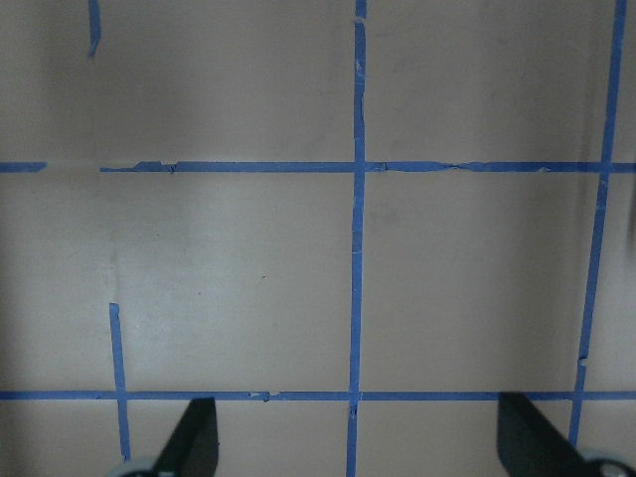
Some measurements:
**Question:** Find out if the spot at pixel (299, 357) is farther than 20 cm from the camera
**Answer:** yes

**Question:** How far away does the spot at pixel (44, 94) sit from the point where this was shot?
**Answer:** around 43.1 cm

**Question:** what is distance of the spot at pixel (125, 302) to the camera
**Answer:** around 46.9 cm

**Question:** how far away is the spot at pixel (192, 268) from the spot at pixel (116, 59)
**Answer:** around 20.8 cm

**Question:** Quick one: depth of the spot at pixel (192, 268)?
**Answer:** around 46.3 cm

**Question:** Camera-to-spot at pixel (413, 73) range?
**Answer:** around 42.9 cm

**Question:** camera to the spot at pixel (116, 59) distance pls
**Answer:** around 42.5 cm

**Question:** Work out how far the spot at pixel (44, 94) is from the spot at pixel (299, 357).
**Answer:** around 35.4 cm

